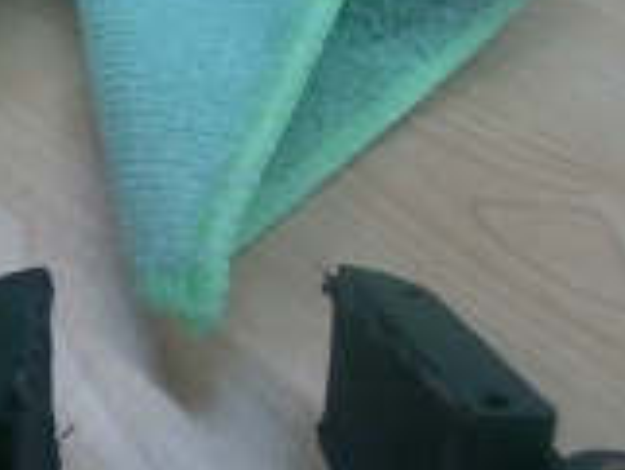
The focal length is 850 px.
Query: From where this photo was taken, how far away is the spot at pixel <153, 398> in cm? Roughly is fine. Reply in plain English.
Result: About 12 cm.
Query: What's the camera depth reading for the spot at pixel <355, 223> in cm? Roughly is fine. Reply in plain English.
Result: 15 cm from the camera.
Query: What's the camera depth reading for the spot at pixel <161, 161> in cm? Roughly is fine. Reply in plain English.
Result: 13 cm, roughly.
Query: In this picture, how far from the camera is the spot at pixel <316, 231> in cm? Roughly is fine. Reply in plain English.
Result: Roughly 14 cm.
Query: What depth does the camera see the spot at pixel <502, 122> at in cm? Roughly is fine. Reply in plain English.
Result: Estimated at 16 cm.
